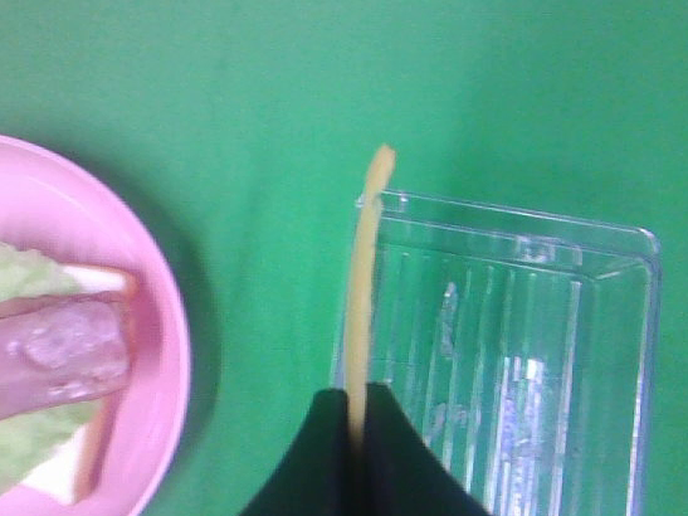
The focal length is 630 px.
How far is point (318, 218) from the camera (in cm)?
32.1
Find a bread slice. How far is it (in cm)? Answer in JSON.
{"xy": [66, 475], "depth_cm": 28.5}
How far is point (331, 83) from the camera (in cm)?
32.7
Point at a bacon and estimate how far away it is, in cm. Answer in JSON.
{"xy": [18, 355], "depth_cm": 27.8}
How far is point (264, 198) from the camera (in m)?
0.321
